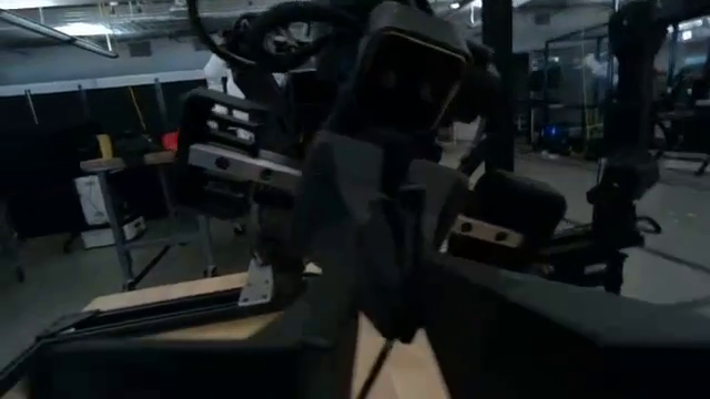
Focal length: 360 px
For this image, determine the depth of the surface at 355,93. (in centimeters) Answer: 16.0 centimeters
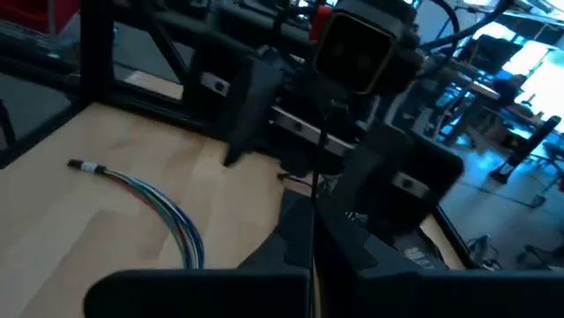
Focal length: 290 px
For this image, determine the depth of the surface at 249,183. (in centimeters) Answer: 48.2 centimeters
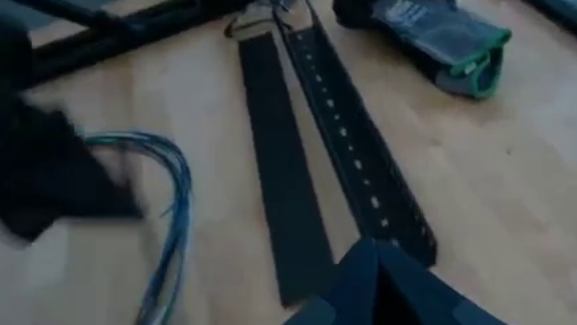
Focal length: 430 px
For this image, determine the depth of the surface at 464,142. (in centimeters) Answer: 43.0 centimeters
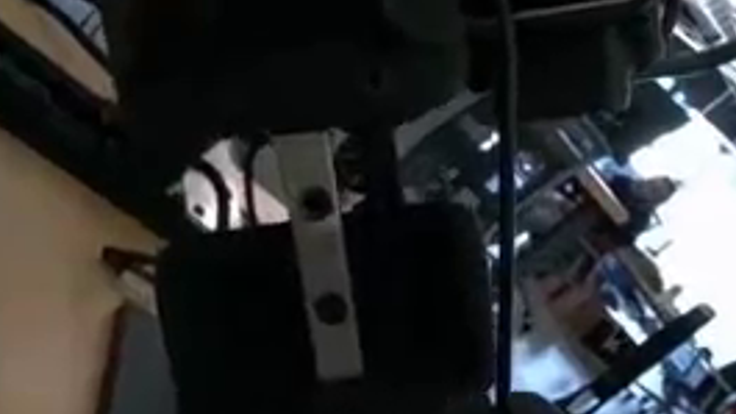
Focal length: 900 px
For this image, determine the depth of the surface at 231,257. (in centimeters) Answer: 18.1 centimeters
